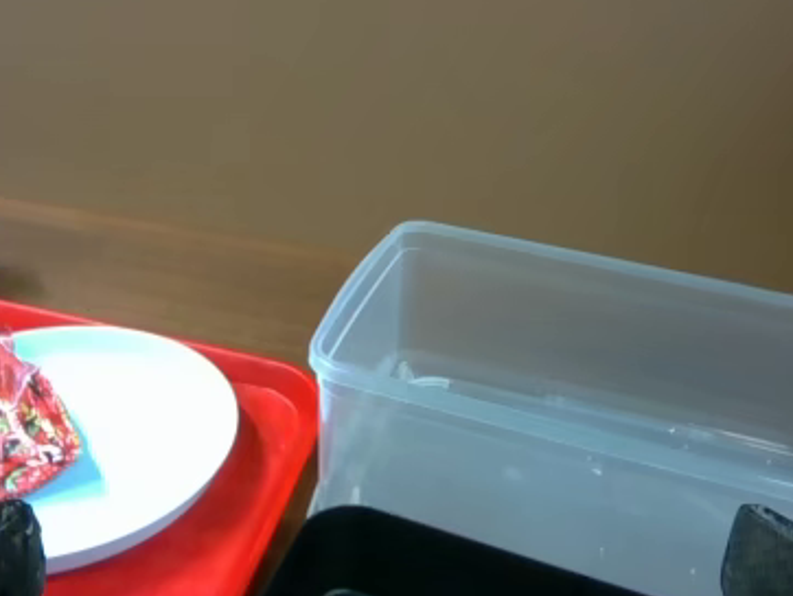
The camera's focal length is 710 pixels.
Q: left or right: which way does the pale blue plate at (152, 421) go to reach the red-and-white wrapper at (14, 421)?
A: Left.
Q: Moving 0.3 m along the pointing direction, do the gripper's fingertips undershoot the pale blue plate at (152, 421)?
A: No.
